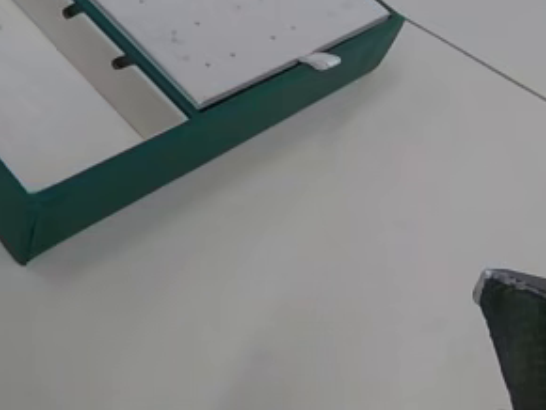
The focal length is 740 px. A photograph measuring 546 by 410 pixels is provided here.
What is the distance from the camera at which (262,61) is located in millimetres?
221

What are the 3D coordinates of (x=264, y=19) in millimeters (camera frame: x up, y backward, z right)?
(57, -233, -3)

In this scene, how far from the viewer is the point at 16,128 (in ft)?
0.642

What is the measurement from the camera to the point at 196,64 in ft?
0.685

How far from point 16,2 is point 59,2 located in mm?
20

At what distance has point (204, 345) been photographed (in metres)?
0.182

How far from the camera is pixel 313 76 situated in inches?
9.21

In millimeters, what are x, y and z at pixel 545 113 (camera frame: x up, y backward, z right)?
(35, -302, 104)

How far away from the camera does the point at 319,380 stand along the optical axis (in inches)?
7.42

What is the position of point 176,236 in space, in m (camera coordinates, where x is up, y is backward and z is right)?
(-0.009, -0.199, -0.027)

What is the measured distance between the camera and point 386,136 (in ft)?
0.850

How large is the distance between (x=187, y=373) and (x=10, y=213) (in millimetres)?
57

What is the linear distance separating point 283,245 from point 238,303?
26 mm

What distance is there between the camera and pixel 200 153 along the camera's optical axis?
0.690ft

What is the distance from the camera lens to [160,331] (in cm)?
17.9

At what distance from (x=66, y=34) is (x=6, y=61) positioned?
0.019 meters

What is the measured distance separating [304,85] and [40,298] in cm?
10.9

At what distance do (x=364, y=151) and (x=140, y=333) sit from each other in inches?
4.23
